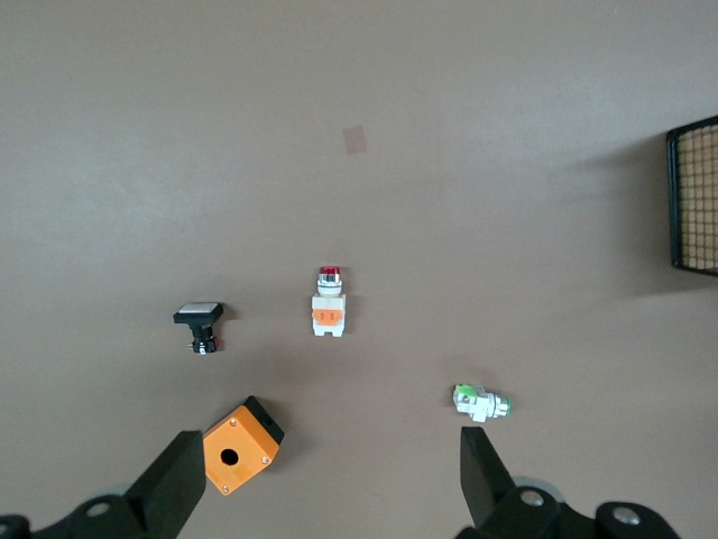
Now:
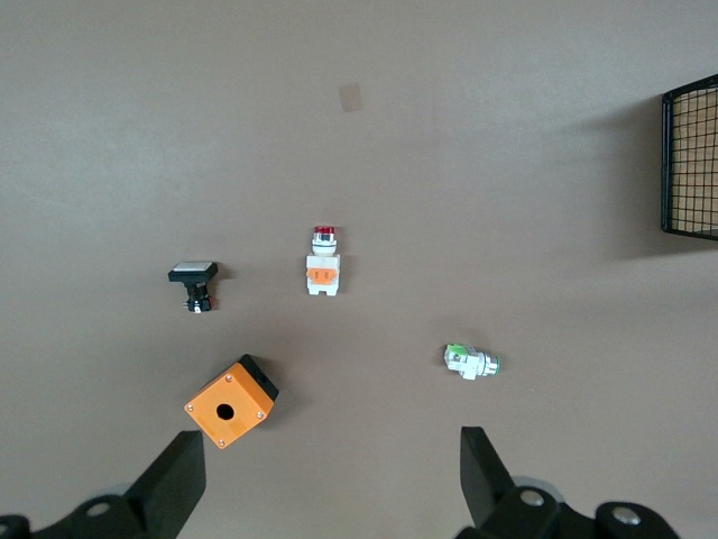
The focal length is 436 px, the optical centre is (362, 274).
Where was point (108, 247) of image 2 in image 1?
[114, 289]
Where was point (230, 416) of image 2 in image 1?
[234, 461]
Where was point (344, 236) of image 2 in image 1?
[350, 276]
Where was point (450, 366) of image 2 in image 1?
[459, 408]
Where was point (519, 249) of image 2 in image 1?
[527, 287]
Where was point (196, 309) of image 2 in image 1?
[201, 350]
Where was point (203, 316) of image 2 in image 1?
[208, 357]
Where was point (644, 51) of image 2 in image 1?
[645, 90]
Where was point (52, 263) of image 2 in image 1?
[59, 305]
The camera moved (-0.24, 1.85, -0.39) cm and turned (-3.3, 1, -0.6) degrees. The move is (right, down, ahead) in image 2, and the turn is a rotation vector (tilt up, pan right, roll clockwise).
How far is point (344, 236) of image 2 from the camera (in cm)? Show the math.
In image 1: (350, 276)
Lens distortion: small
Corrected for the turn = (350, 276) rotated by (3.3, -1, 0.6) degrees = (342, 251)
Shift in y = 251 - 236 = 15 px
Pixels from centre = 251 - 274 = -23 px
Depth = (focal length · move down - pixels from centre · move ahead) / shift = (436 · 1.85 - (-23) · (-0.39)) / 15 = (806.6 - 8.97) / 15 = 797.63 / 15 = 53.2 cm
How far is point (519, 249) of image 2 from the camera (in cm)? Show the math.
In image 1: (527, 287)
Lens distortion: small
Corrected for the turn = (527, 287) rotated by (3.3, -1, 0.6) degrees = (518, 264)
Shift in y = 264 - 249 = 15 px
Pixels from centre = 264 - 274 = -10 px
Depth = (focal length · move down - pixels from centre · move ahead) / shift = (436 · 1.85 - (-10) · (-0.39)) / 15 = (806.6 - 3.9) / 15 = 802.7 / 15 = 53.5 cm
